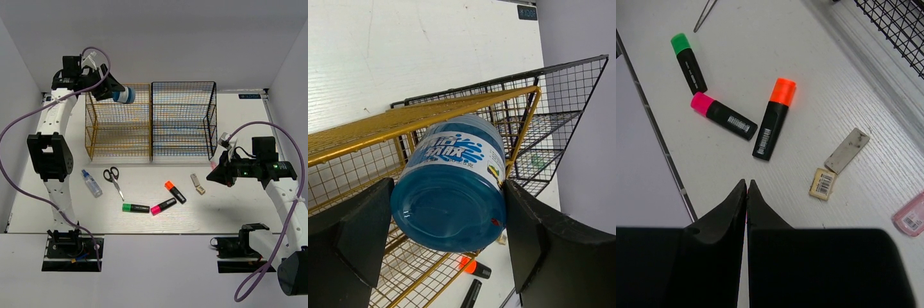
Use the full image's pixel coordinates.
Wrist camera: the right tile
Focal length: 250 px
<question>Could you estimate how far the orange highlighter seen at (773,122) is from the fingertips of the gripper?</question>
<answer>18 cm</answer>
